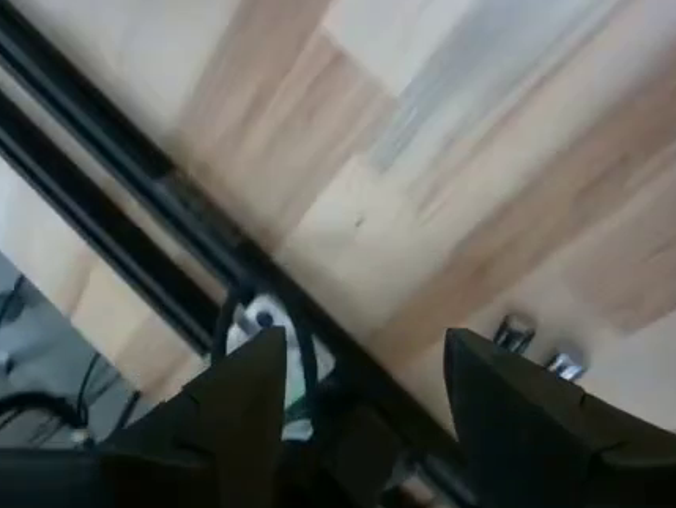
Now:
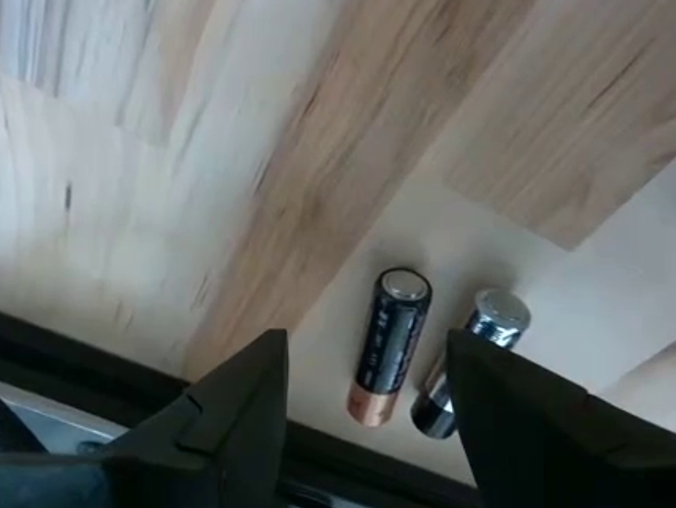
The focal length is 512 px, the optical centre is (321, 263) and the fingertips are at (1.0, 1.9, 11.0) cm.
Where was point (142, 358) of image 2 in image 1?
[346, 323]
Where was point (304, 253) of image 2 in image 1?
[468, 291]
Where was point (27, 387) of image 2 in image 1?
[290, 313]
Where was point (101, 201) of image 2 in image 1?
[374, 230]
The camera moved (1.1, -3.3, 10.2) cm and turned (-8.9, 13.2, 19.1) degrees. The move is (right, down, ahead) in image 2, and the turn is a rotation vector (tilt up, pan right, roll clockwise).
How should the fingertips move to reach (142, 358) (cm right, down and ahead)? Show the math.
Match in image 1: (346, 323)
Lens distortion: small
Corrected for the turn = (346, 323) rotated by (8.9, -13.2, -19.1) degrees = (234, 253)
Disparity in y = 253 - 358 = -105 px
Pixels from centre = 253 - 263 = -10 px
Depth = (focal length × move down - pixels from centre × move ahead) / disparity = (512 × (-3.3) - (-10) × 10.2) / (-105) = (-1689.6 - (-102)) / (-105) = -1587.6 / (-105) = 15.1 cm
Right of the camera = (x - centre x) × depth / focal length = (142 - 321) × 15.1 / 512 = -5.3 cm
Down from the camera = (y - centre y) × depth / focal length = (358 - 263) × 15.1 / 512 = 2.8 cm
From the fingertips = (right, down, depth) - fingertips = (-5.3, 2.8, 15.1) - (1.0, 1.9, 11.0) = (-6.3, 0.9, 4.1) cm
Between the fingers? no
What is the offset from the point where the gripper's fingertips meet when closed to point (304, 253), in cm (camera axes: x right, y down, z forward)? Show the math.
Match in image 1: (468, 291)
Lens distortion: small
Corrected for the turn = (468, 291) rotated by (8.9, -13.2, -19.1) degrees = (337, 184)
Disparity in y = 184 - 253 = -69 px
Pixels from centre = 184 - 263 = -79 px
Depth = (focal length × move down - pixels from centre × move ahead) / disparity = (512 × (-3.3) - (-79) × 10.2) / (-69) = (-1689.6 - (-805.8)) / (-69) = -883.8 / (-69) = 12.8 cm
Right of the camera = (x - centre x) × depth / focal length = (304 - 321) × 12.8 / 512 = -0.4 cm
Down from the camera = (y - centre y) × depth / focal length = (253 - 263) × 12.8 / 512 = -0.2 cm
From the fingertips = (right, down, depth) - fingertips = (-0.4, -0.2, 12.8) - (1.0, 1.9, 11.0) = (-1.4, -2.1, 1.8) cm
Between the fingers? no
